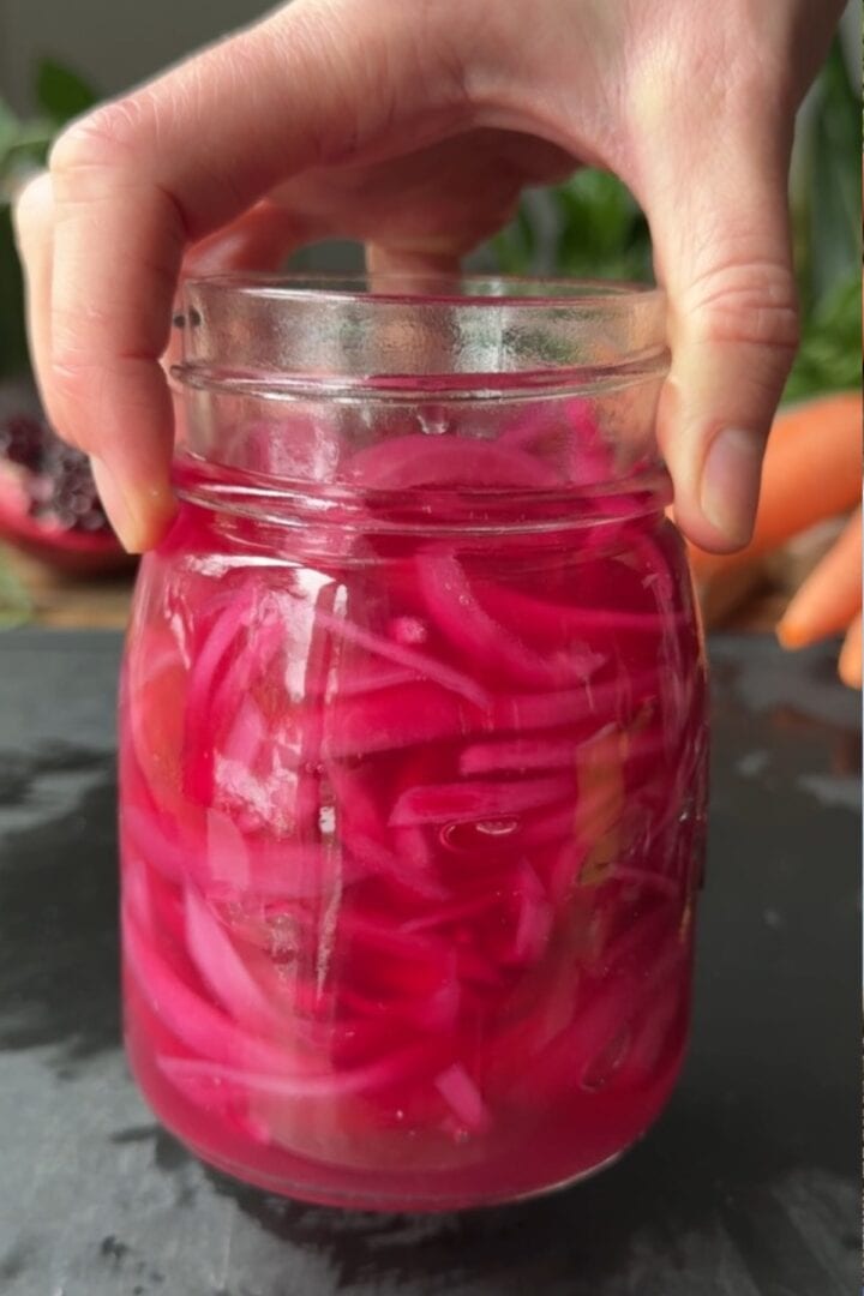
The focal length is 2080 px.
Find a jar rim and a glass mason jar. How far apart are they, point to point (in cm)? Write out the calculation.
Jar rim: pixel (418, 333), depth ≈ 29.0 cm
Glass mason jar: pixel (412, 744), depth ≈ 28.0 cm
Gap in the image plane ≈ 5.7 cm
Depth gap = 29.0 - 28.0 = 1.0 cm
Straight-line distance = √(gap in the image plane² + depth gap²) = √(5.7² + 1.0²) = 5.8 cm
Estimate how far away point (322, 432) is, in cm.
28.8
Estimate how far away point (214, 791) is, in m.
0.29
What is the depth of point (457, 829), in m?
0.28
